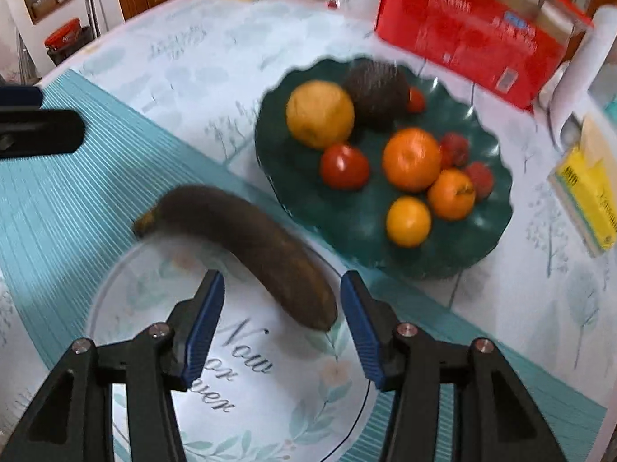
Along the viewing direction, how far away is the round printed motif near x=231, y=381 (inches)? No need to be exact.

6 in.

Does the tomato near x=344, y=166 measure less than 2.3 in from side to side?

Yes.

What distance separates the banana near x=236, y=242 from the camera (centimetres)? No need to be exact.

16 cm.

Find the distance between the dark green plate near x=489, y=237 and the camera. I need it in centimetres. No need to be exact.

17 cm.

